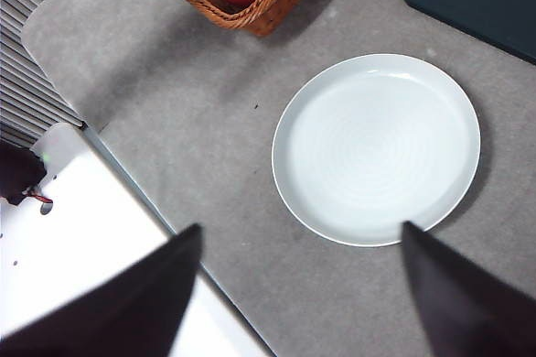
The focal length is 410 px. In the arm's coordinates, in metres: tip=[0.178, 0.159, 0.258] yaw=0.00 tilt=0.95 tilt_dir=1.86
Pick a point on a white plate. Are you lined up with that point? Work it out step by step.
White plate: at (377, 141)
Where the gripper would land, going straight down: (415, 320)
Gap right in the picture ≈ -0.012 m
Gap up in the picture ≈ 0.150 m
Picture right, in the arm's axes = (cos(yaw), sin(yaw)) = (cos(0.00), sin(0.00)) = (1.000, 0.000)
Picture up, in the arm's axes = (-sin(yaw), cos(yaw)) = (0.000, 1.000)
Move = gap right × picture right + gap up × picture up = -0.012 × (1.000, 0.000) + 0.150 × (0.000, 1.000) = (-0.012, 0.150) m
New position = tip + move = (0.178, 0.159) + (-0.012, 0.150) = (0.166, 0.309) m
Length of the move = √((-0.012)² + 0.150²) = 0.150 m
Lined up (within 0.02 m)? 0.150 ≥ 0.02, so no
